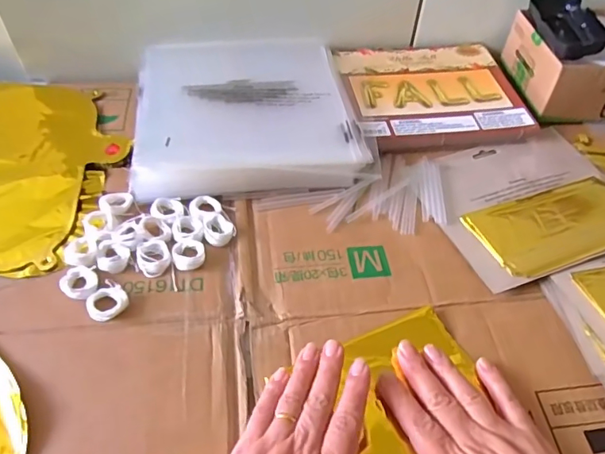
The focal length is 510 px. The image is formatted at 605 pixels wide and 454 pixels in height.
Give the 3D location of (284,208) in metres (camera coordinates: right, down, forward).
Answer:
(-0.017, -0.017, 0.470)

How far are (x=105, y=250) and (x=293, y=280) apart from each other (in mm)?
161

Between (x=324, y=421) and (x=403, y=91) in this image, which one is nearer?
(x=324, y=421)

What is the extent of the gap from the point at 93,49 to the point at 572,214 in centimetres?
58.1

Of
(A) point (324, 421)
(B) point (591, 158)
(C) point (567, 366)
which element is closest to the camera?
(A) point (324, 421)

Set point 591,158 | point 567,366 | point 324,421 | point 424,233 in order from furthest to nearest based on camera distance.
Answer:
point 591,158
point 424,233
point 567,366
point 324,421

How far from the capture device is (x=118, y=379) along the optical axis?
35.8 cm

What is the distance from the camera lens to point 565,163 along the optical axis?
52.5 centimetres

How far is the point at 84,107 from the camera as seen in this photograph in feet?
1.844

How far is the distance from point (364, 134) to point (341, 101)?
0.180ft

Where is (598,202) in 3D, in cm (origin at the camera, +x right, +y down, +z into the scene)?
(27.4, -2.2, 47.0)

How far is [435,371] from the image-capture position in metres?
0.365

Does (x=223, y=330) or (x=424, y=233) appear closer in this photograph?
(x=223, y=330)

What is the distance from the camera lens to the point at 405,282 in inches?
16.70

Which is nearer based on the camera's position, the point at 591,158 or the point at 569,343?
the point at 569,343

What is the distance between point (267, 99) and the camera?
53.5cm

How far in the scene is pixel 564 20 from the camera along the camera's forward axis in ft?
1.880

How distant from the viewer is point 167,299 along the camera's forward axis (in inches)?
16.01

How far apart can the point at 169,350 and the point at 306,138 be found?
0.237m

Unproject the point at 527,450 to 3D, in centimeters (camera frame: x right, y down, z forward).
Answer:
(14.1, 14.0, 31.8)

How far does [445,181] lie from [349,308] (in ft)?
0.574

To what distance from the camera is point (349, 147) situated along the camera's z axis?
489 mm

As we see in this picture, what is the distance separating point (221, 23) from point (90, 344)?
52.7cm
